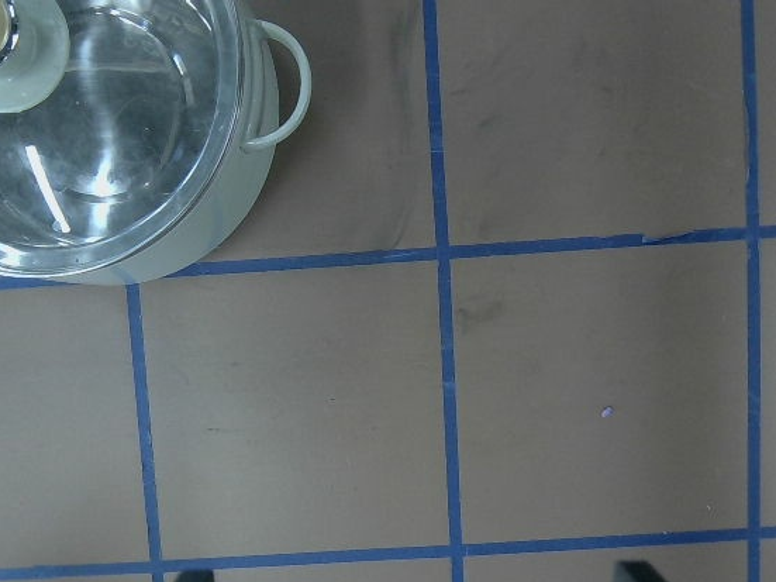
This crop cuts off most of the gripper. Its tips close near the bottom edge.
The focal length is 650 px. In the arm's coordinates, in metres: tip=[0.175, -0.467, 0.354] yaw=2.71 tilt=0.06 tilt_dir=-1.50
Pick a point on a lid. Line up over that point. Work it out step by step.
Lid: at (58, 186)
Going straight down, the gripper lands at: (391, 394)
Offset right in the image: about -0.218 m
Offset up in the image: about 0.152 m
Image right, in the arm's axes = (cos(yaw), sin(yaw)) = (cos(2.71), sin(2.71)) = (-0.908, 0.418)
Image up, in the arm's axes = (-sin(yaw), cos(yaw)) = (-0.418, -0.908)
Move = offset right * image right + offset up * image up = -0.218 * (-0.908, 0.418) + 0.152 * (-0.418, -0.908) = (0.134, -0.229) m
Goal = tip + move = (0.175, -0.467) + (0.134, -0.229) = (0.309, -0.696) m
Length of the move = sqrt(0.134^2 + (-0.229)^2) = 0.265 m
Lined up before the move (within 0.02 m)? 0.265 >= 0.02, so no
